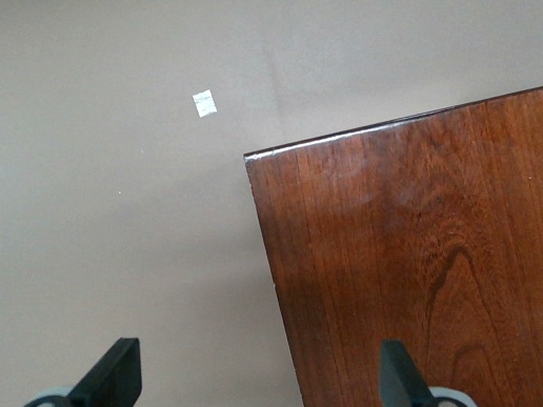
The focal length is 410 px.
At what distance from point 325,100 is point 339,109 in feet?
0.07

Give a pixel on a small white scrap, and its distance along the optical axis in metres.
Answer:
(205, 103), 0.530 metres

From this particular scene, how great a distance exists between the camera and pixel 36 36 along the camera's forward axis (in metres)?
0.53

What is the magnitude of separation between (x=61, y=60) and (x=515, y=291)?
1.894 feet

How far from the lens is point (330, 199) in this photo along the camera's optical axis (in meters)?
0.33

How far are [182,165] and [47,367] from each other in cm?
35.7

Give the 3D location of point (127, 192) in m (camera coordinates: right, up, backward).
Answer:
(-0.192, 0.014, -0.552)

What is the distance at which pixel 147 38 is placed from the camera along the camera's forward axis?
0.52m

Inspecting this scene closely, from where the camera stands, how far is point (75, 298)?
57.7cm

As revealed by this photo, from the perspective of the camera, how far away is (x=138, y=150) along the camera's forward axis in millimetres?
543

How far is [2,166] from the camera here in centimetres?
55.5

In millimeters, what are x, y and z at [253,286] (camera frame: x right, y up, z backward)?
(-25, -114, -562)

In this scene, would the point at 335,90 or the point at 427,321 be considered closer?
the point at 427,321

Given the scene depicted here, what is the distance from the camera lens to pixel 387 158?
1.065 ft

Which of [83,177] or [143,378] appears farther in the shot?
[143,378]

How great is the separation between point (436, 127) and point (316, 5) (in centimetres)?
27.6

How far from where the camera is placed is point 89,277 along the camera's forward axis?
1.874 feet

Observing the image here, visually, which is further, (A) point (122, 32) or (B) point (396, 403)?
(A) point (122, 32)
